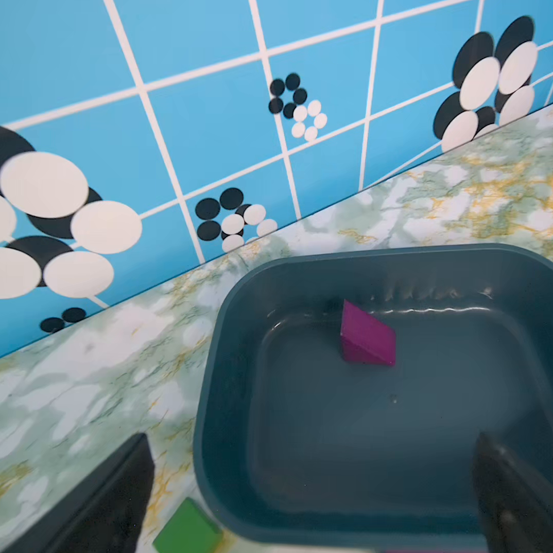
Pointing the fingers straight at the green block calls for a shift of 7.3 cm left and 15.6 cm down.
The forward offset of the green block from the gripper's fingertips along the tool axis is 5.4 cm.
